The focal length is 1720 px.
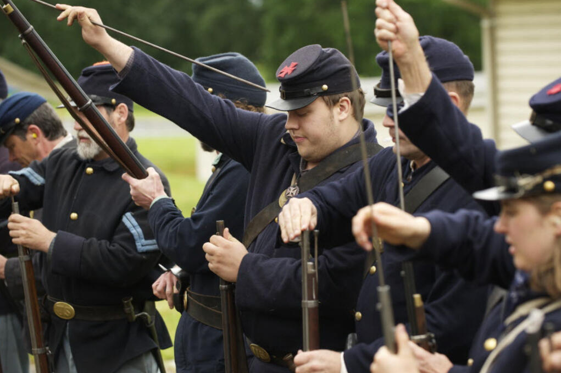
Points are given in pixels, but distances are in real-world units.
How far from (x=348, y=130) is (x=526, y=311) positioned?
3173 mm

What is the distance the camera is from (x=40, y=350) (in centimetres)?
959

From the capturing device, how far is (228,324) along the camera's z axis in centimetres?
795

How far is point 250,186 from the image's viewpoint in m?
8.42

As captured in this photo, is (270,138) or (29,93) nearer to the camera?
(270,138)

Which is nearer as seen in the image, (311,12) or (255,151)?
(255,151)

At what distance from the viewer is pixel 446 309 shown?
20.3 feet

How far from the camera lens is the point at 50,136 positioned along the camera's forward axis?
1144cm

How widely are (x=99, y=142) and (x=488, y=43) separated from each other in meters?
16.9

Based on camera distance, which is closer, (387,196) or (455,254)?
(455,254)

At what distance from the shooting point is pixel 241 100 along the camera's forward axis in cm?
954

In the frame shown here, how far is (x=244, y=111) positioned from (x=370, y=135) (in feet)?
2.65

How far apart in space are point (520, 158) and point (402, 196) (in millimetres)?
948

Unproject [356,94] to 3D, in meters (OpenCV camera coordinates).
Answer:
(0.25, -0.30, 5.59)

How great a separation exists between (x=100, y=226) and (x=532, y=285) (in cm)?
518

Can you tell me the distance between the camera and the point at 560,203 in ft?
14.8

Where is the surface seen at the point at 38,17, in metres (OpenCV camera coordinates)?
(-10.94, -7.62, 77.87)

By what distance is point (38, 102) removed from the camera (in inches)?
444

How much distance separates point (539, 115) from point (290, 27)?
6535cm

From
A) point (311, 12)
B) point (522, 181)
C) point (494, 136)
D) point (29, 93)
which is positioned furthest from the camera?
point (311, 12)

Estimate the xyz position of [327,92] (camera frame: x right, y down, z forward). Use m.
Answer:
(0.21, -0.42, 7.70)

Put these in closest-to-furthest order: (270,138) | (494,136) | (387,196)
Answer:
(387,196), (270,138), (494,136)

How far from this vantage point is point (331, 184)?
23.7ft
